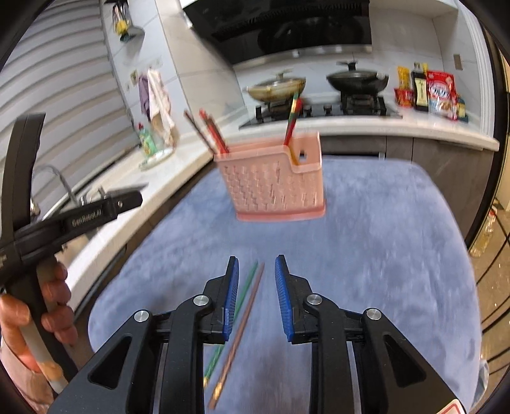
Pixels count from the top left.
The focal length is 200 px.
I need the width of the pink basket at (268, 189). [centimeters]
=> Approx. 17 centimeters
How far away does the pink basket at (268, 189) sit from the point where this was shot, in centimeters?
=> Approx. 35 centimeters
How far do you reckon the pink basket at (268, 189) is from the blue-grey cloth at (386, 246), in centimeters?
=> Approx. 23 centimeters
